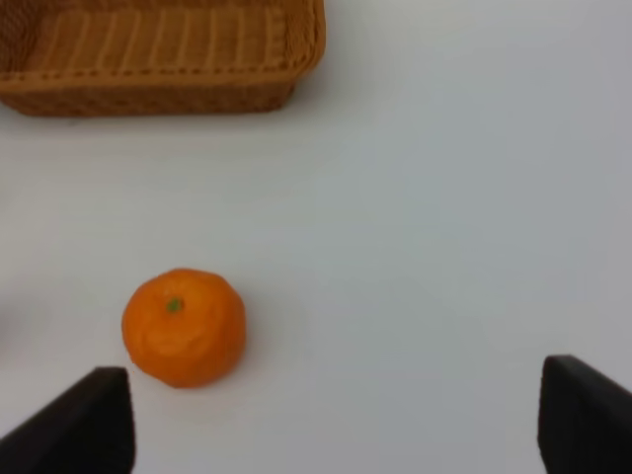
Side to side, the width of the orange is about 72 mm.
